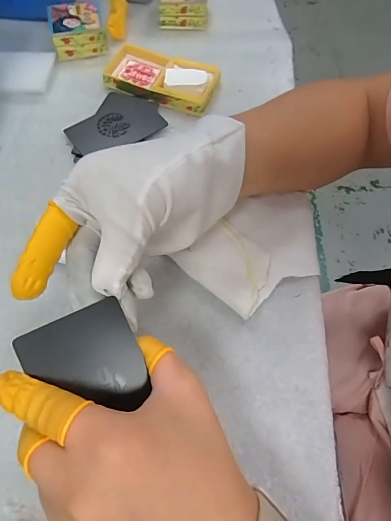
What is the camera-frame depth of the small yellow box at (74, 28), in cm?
39.2
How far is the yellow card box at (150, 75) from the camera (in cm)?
36.8
